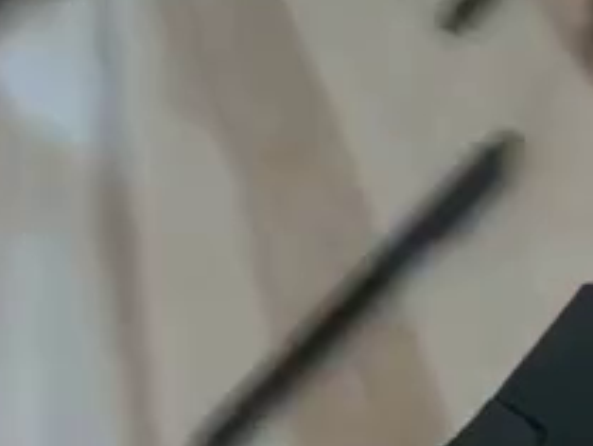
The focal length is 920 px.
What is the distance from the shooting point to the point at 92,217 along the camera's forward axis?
0.40 m

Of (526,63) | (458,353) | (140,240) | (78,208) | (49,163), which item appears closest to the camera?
(458,353)

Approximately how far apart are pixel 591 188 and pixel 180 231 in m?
0.16

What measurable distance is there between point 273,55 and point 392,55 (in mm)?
63

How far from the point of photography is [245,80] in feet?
1.32

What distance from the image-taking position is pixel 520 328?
26.3cm

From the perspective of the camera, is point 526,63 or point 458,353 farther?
point 526,63

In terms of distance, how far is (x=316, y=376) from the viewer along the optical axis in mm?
295

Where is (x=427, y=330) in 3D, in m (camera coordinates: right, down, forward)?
(0.040, 0.033, 0.281)

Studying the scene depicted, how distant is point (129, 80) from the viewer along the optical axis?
0.45 meters

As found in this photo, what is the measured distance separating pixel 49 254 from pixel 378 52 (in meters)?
0.15

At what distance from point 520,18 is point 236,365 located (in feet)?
0.52

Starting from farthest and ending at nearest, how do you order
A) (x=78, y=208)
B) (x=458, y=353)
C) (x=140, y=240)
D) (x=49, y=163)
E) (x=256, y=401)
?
(x=49, y=163), (x=78, y=208), (x=140, y=240), (x=256, y=401), (x=458, y=353)

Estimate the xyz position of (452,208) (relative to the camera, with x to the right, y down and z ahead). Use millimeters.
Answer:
(50, -4, 296)

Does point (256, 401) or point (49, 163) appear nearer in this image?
point (256, 401)

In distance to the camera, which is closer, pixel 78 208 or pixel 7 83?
pixel 78 208

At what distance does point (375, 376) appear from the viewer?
0.927 ft

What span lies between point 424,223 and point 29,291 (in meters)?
0.17

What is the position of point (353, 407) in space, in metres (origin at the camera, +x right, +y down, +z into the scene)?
(0.018, 0.054, 0.281)

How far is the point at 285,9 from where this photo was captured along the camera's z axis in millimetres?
418

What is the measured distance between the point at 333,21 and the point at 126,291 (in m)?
0.14

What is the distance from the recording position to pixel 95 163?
0.42 metres

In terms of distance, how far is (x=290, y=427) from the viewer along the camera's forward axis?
11.39 inches
